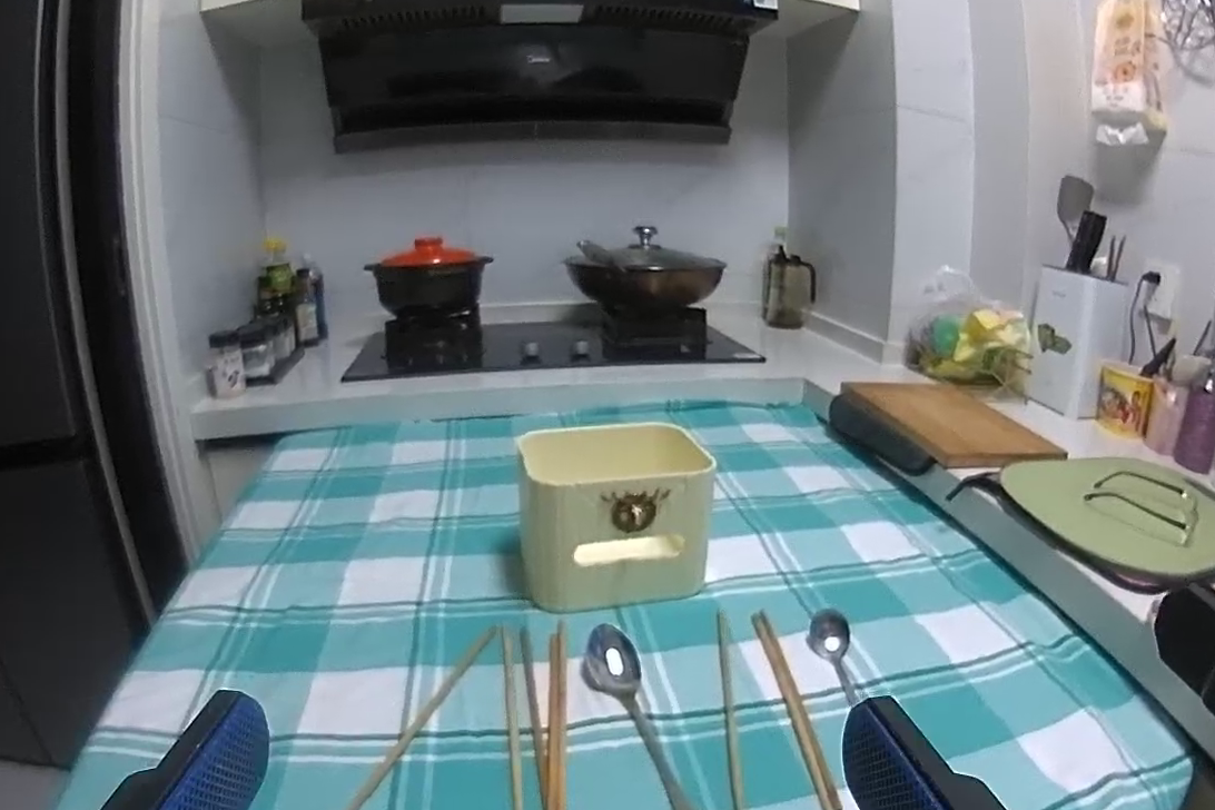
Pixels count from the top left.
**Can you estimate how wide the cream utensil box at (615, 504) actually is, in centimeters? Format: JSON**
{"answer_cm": 16.2}

